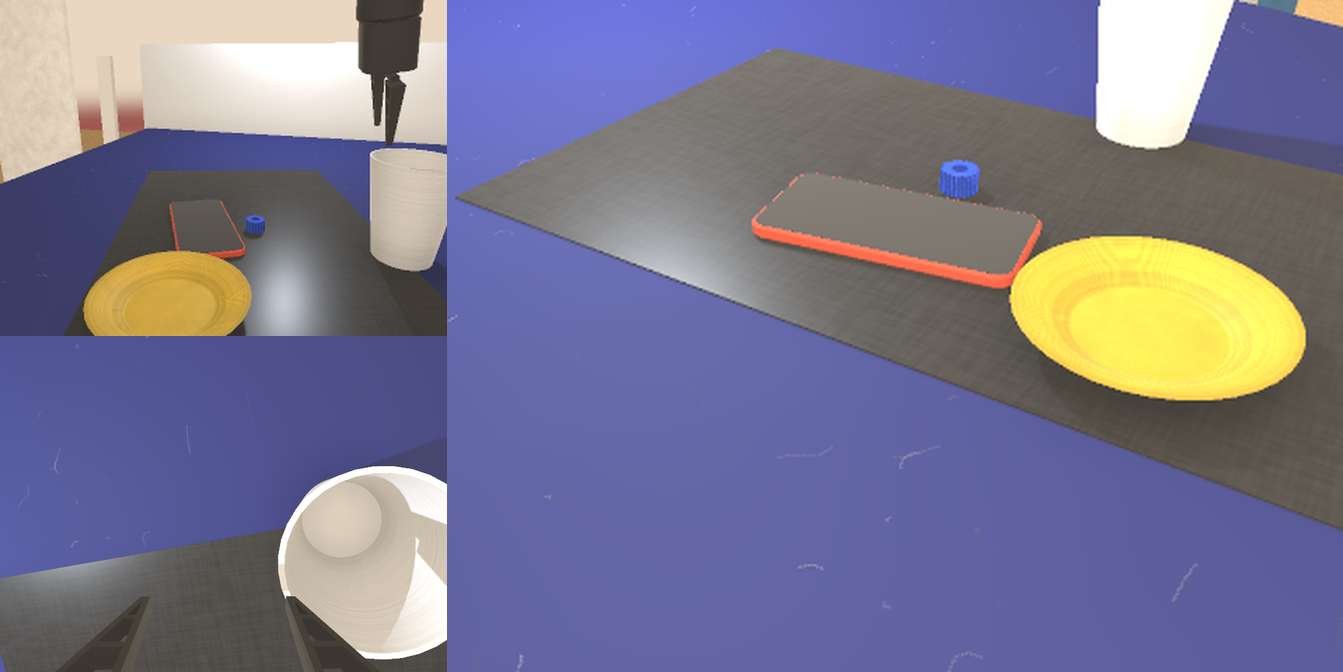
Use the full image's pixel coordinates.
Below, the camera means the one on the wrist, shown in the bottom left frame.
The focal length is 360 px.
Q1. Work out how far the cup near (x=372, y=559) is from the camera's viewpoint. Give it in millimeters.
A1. 255 mm.

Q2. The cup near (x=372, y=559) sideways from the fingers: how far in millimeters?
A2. 109 mm right.

